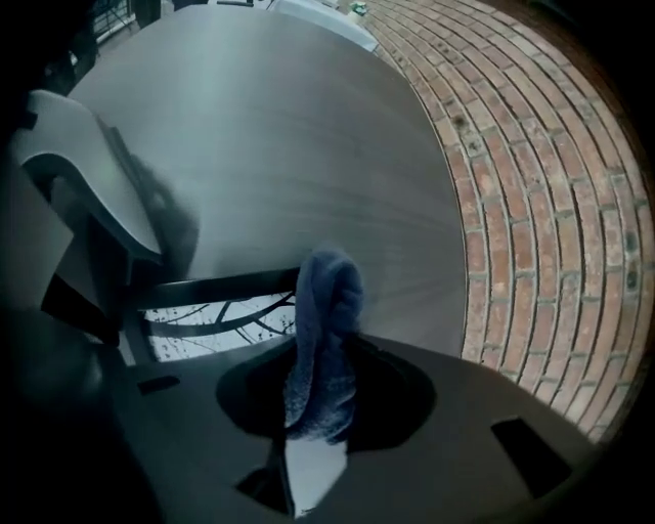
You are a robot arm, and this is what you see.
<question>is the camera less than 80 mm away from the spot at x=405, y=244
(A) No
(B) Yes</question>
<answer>(A) No</answer>
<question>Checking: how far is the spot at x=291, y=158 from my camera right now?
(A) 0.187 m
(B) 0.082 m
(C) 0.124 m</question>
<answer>(C) 0.124 m</answer>
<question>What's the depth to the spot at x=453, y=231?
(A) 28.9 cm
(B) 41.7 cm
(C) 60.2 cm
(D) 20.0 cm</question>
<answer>(A) 28.9 cm</answer>
